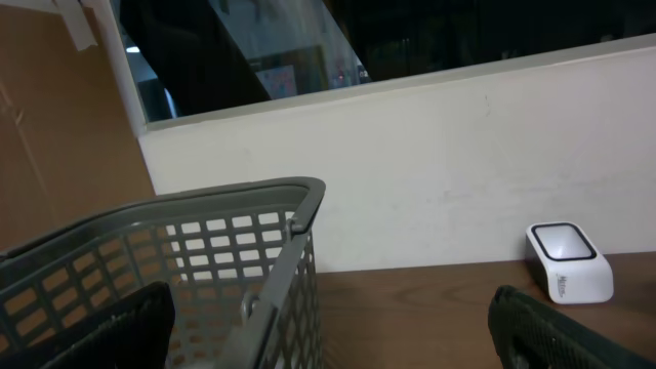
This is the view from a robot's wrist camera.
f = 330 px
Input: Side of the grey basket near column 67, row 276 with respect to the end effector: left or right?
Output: Left, I think.
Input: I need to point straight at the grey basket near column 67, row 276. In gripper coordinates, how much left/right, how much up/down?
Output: Move the gripper 28.7 centimetres left and 17.5 centimetres down.
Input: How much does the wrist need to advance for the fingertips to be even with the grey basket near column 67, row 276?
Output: About 20.7 centimetres.
